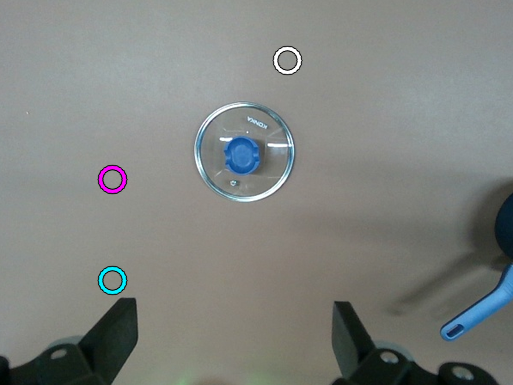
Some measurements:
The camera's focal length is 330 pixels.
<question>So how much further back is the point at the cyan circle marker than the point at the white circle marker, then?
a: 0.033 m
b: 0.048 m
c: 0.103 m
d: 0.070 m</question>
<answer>c</answer>
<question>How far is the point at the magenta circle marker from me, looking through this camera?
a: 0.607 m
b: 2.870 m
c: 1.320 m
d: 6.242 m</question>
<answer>a</answer>
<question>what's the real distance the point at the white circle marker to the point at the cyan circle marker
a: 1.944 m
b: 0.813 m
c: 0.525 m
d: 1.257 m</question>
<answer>c</answer>
